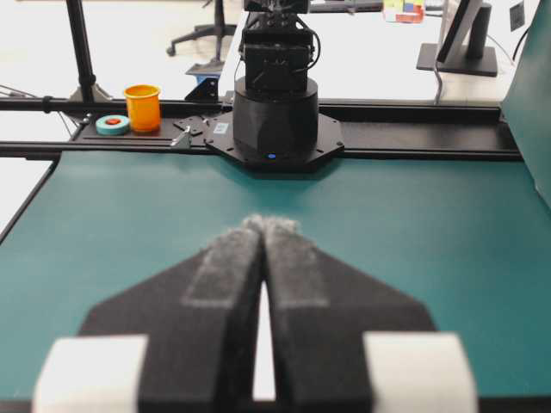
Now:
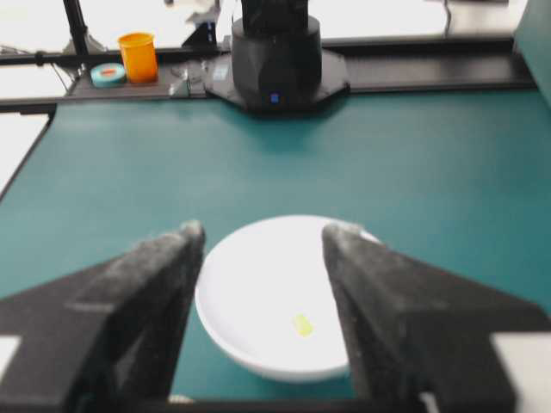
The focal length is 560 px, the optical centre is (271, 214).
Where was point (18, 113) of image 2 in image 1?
[23, 158]
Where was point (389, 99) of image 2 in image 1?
[381, 162]
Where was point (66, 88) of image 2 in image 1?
[71, 133]
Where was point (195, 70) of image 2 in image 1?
[196, 123]
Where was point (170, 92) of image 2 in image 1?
[172, 143]
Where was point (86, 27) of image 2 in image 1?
[94, 76]
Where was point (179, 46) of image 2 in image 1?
[182, 99]
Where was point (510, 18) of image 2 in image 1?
[497, 89]
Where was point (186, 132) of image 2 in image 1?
[185, 184]
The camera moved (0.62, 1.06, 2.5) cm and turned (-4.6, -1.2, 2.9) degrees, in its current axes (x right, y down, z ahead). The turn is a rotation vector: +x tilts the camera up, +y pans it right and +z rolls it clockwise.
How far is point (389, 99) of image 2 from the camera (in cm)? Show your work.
In image 1: (381, 162)
Lens distortion: small
With the camera's turn undone = (381, 162) rotated by (4.6, 1.2, -2.9) degrees = (391, 110)
Shift in y = 110 - 99 = 11 px
Pixels from centre = 110 - 214 = -104 px
Depth = (focal length * move down - pixels from centre * move ahead) / shift = (560 * 1.06 - (-104) * 2.5) / 11 = (593.6 - (-260)) / 11 = 853.6 / 11 = 77.6 cm
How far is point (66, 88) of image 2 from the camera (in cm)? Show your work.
In image 1: (71, 133)
Lens distortion: small
With the camera's turn undone = (71, 133) rotated by (4.6, 1.2, -2.9) degrees = (76, 97)
Shift in x = 76 - 66 = 10 px
Pixels from centre = 76 - 271 = -195 px
Depth = (focal length * move right - pixels from centre * move ahead) / shift = (560 * 0.62 - (-195) * 2.5) / 10 = (347.2 - (-487.5)) / 10 = 834.7 / 10 = 83.5 cm
